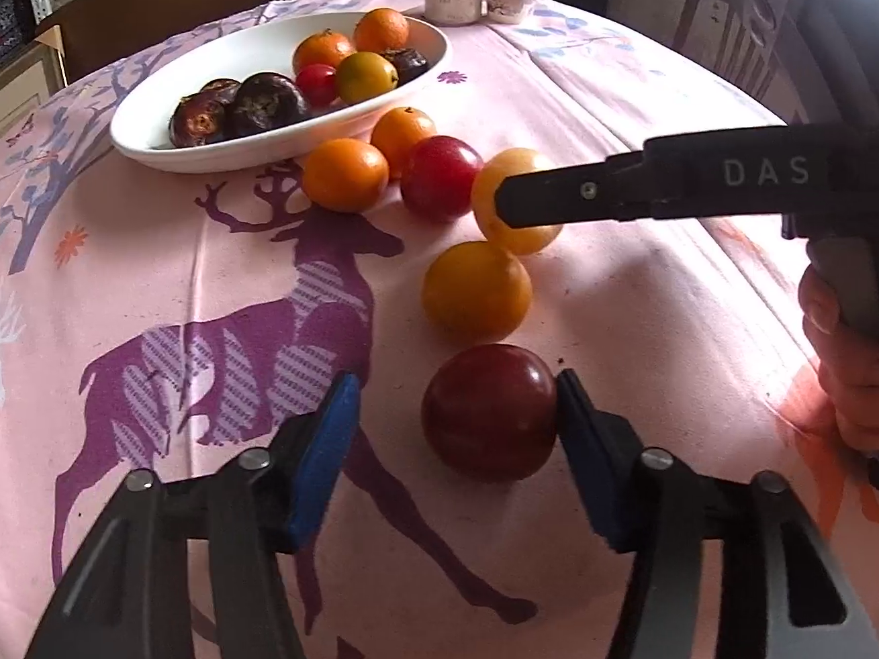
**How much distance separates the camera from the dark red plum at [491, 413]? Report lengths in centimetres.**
10.2 centimetres, roughly.

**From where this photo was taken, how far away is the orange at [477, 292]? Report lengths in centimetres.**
About 13.3 centimetres from the camera.

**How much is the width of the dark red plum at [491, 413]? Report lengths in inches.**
1.5 inches wide.

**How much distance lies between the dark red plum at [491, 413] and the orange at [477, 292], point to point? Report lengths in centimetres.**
It comes to 4.3 centimetres.

